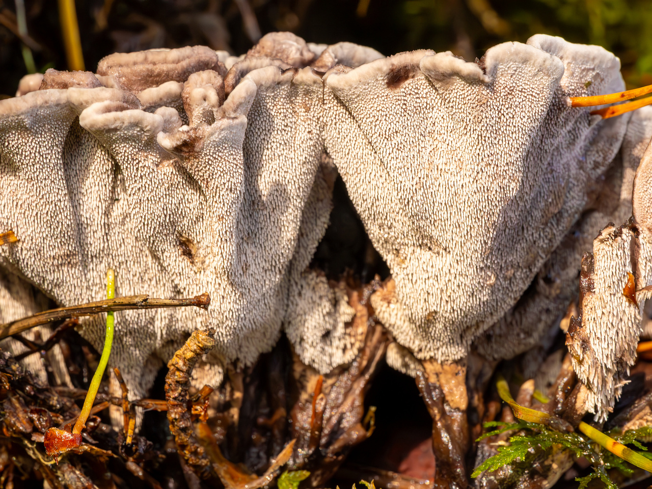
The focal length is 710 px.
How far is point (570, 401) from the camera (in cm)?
8.9
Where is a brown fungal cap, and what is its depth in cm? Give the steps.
Position in the image: (468, 174)
Edge pixels: (398, 339), (538, 36)
Size in pixels = sqrt((538 - 398)^2 + (339 - 36)^2) = 334 px
Physical size ≈ 3.9 cm
Distance = focal length * physical size / size in pixels = 710 * 3.9 / 334 = 8.3 cm
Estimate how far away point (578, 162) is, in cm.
8.9
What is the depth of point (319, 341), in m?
0.097
